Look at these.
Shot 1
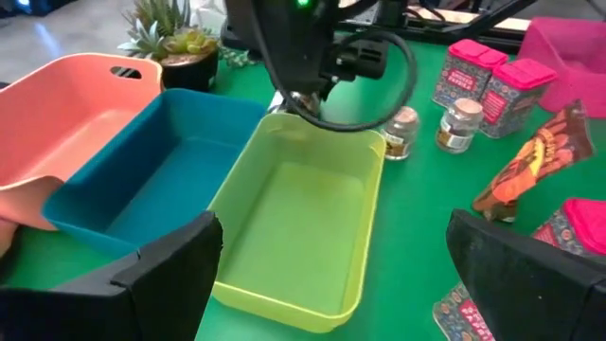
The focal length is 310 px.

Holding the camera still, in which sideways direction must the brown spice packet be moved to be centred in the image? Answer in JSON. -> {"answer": "left"}
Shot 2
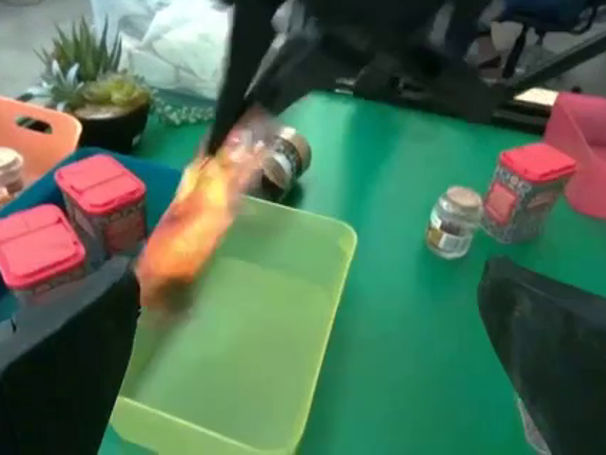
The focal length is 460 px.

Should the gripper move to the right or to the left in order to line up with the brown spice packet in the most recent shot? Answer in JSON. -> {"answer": "left"}
